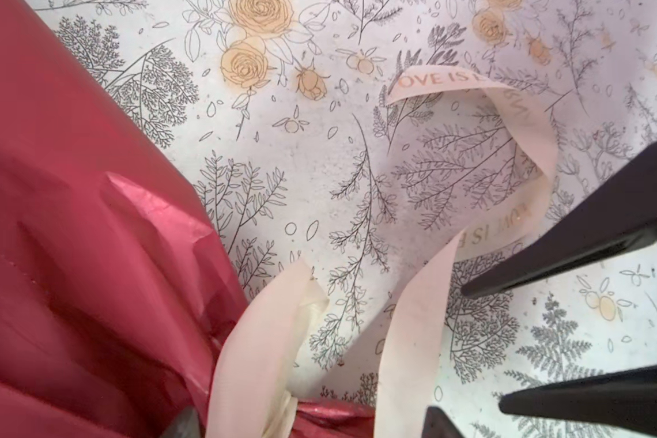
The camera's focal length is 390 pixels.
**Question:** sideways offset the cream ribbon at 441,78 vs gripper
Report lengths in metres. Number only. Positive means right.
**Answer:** +0.085

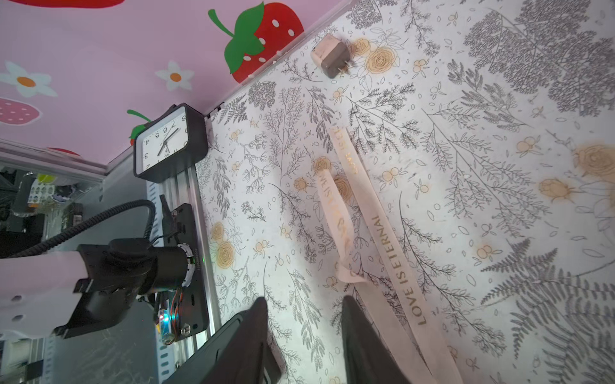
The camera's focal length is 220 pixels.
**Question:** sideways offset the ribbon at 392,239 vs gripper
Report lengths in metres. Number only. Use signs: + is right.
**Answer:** +0.105

